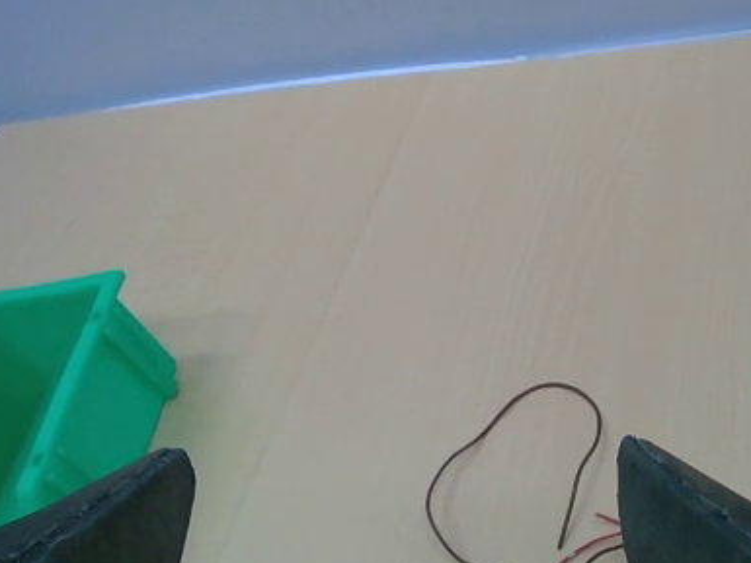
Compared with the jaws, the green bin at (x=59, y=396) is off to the left.
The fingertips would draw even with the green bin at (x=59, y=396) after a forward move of 6 in.
